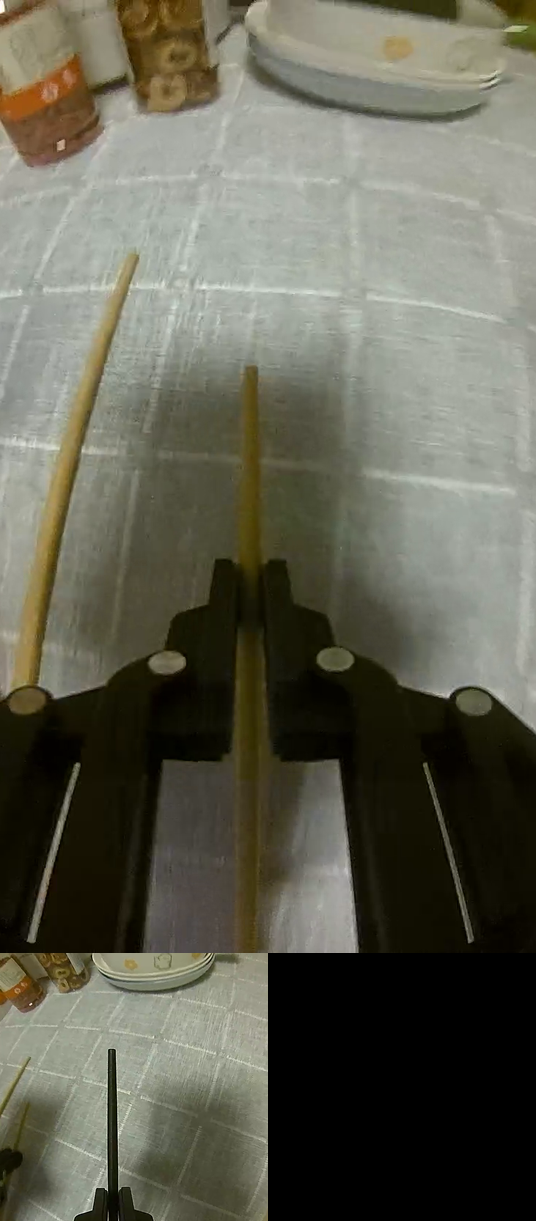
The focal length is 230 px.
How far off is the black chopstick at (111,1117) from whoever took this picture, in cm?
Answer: 13 cm
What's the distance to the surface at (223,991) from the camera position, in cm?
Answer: 26 cm
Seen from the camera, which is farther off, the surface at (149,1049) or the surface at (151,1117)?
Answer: the surface at (149,1049)
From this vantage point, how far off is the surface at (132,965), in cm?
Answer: 24 cm
